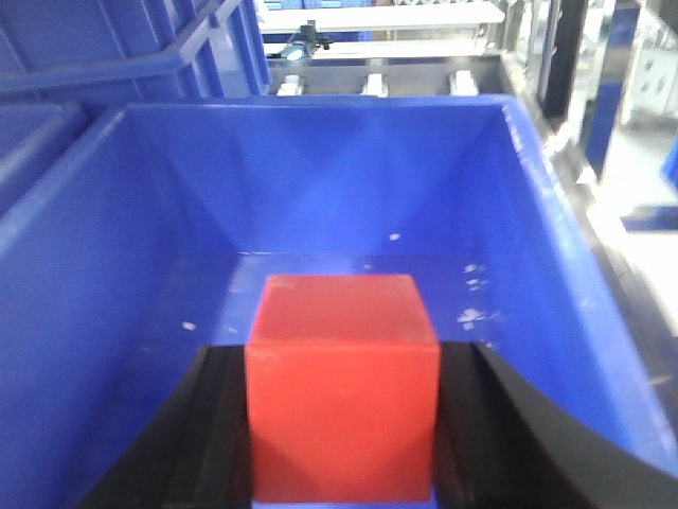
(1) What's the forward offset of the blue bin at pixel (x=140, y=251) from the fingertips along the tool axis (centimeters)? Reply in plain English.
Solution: The axial distance from the jaws to the blue bin at pixel (x=140, y=251) is 33.1 cm.
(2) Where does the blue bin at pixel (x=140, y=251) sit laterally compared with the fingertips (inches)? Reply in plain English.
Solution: Lining my fingers up with the blue bin at pixel (x=140, y=251) takes a sideways move of 6.7 in to the left.
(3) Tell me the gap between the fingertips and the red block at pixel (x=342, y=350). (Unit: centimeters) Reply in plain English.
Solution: Straight-line range from the fingertips to the red block at pixel (x=342, y=350): 2.8 cm.
